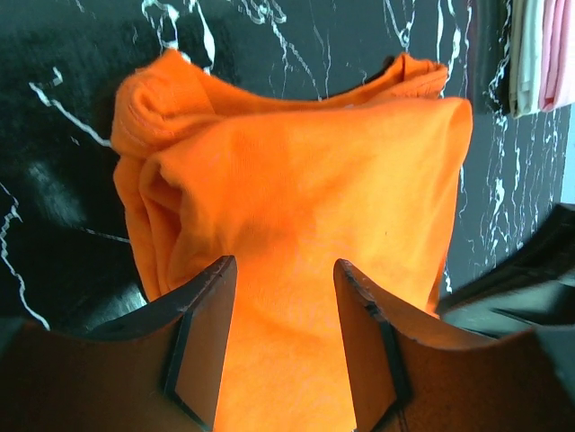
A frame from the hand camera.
**Need to know if the spot at (190,335) is further from the camera than the spot at (371,261). Answer yes or no.**
No.

**For this image, determine the depth of the spot at (257,259). I need it in metres.**
0.155 meters.

**Which is nearer to the camera, would you say: the spot at (255,58) or the spot at (404,32)?**
The spot at (255,58).

**From where this photo was taken, how far away is the spot at (111,171) in metres?**
0.131 meters.

**The spot at (52,139) — depth in metres?**
0.117 meters.

**how far apart the spot at (404,32) and the spot at (190,335)
I need it in metres.**
0.231 meters.

